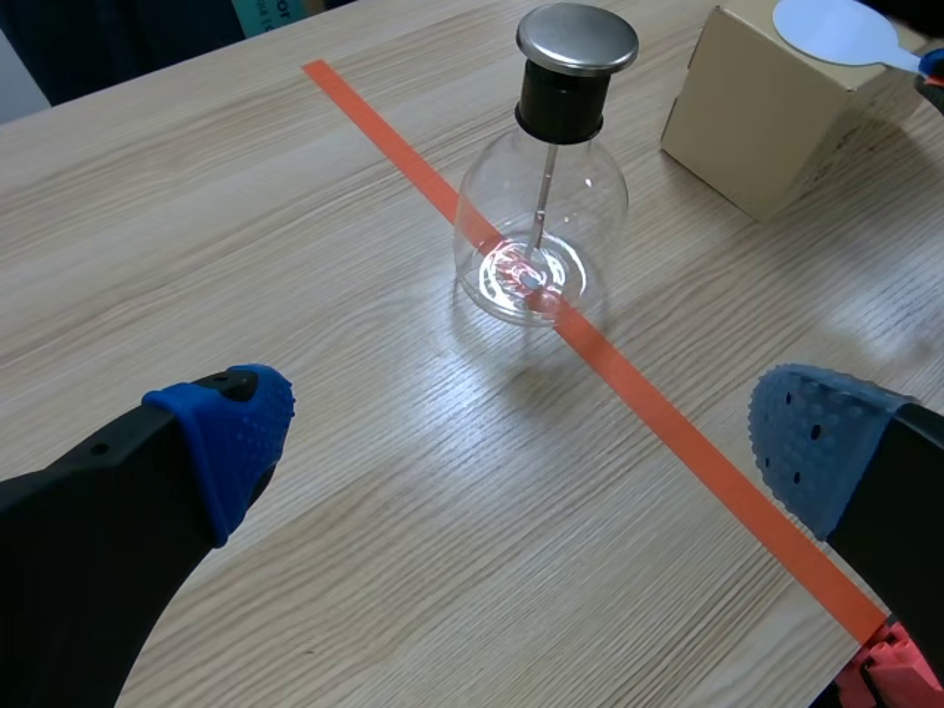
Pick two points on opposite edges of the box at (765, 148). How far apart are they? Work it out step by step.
Real span ≈ 9.7 cm
Edges: (736, 203), (815, 59)
Apparent span = √((815 − 736)² + (203 − 59)²) = 164 px
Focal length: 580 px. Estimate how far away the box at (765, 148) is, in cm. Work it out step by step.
Distance from the camera = focal length × real span / apparent span = 580 × 9.7 / 164 = 34.3 cm
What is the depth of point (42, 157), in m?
0.41
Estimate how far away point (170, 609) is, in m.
0.26
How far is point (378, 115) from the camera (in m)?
0.44
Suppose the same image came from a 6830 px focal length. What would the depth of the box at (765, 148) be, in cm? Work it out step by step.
Distance from the camera = focal length × real span / apparent span = 6830 × 9.7 / 164 = 404.0 cm
